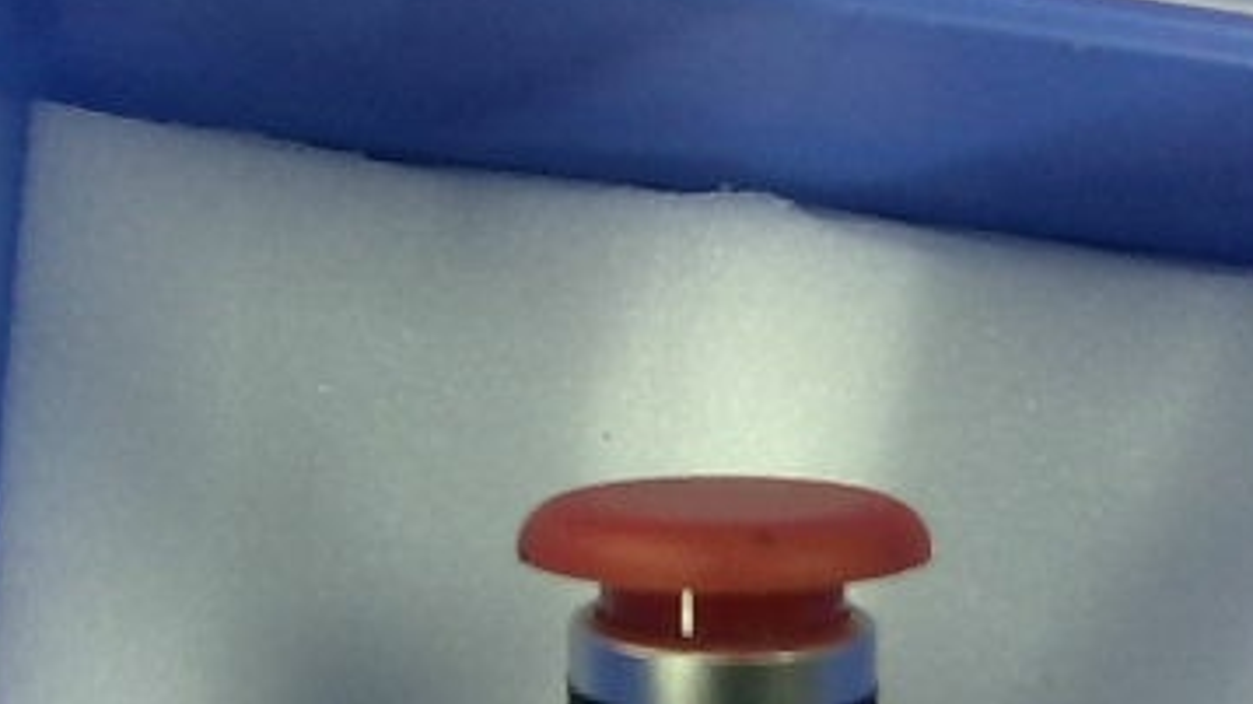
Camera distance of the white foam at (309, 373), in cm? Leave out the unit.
19.2
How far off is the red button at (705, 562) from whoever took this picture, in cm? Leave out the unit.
14.7
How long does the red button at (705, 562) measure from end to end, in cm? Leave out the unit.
3.8
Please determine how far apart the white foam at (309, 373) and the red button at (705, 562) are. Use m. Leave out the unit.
0.064
